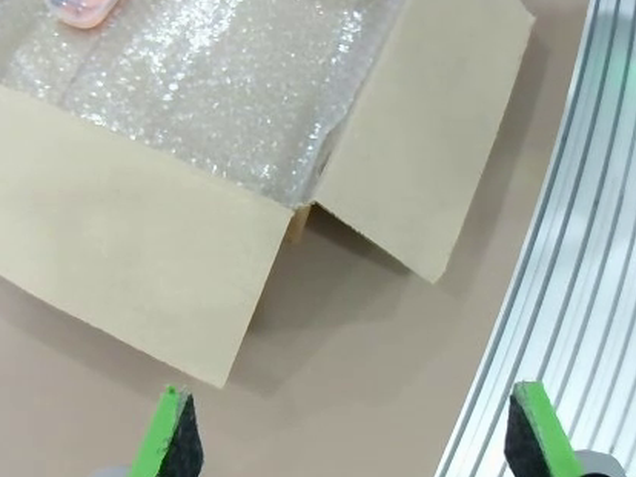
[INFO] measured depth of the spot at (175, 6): 17in
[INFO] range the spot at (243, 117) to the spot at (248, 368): 7in
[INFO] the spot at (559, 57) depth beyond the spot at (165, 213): 5in
